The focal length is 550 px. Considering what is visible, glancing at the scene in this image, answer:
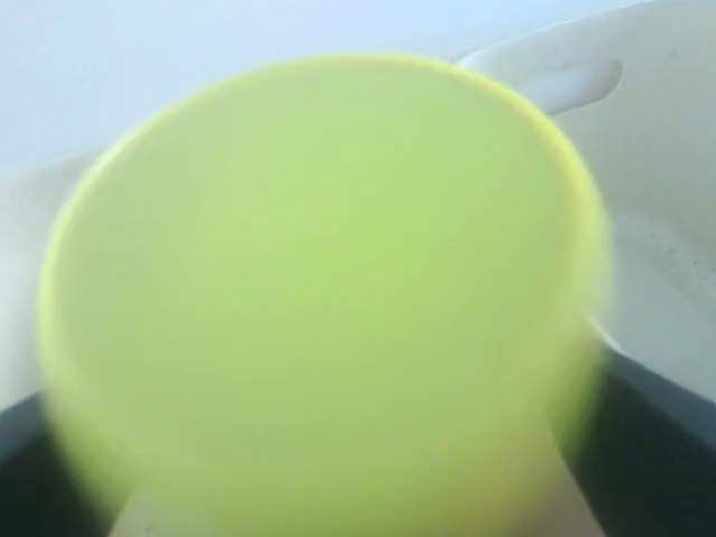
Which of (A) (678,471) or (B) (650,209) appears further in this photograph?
(B) (650,209)

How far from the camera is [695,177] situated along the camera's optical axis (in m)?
0.300

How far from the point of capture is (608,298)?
0.313 m

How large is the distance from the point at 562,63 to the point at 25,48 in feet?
0.706

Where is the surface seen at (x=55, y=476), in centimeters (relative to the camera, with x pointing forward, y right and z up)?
(7.5, -4.0, -3.1)

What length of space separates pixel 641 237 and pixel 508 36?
163 mm

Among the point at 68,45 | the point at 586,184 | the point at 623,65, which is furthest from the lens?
the point at 586,184

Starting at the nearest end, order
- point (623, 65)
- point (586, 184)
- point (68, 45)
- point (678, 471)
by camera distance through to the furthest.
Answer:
1. point (678, 471)
2. point (68, 45)
3. point (623, 65)
4. point (586, 184)

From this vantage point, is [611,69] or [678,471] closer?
[678,471]

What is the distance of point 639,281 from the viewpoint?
0.318 meters

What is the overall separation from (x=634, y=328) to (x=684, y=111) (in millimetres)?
115

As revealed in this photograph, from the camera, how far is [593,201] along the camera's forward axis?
33.6cm

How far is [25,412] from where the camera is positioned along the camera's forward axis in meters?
0.081

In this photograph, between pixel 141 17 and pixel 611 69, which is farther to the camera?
pixel 611 69

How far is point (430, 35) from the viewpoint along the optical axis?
0.787ft

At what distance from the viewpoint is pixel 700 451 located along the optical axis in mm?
70

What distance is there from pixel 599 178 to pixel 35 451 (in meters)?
0.326

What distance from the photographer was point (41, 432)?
7.4cm

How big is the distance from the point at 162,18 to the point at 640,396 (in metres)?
0.184

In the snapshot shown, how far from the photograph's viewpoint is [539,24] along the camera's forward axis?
0.243 metres

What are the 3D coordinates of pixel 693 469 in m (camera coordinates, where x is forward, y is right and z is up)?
(0.069, 0.042, -0.028)

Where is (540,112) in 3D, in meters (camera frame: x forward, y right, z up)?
(0.269, 0.090, 0.063)
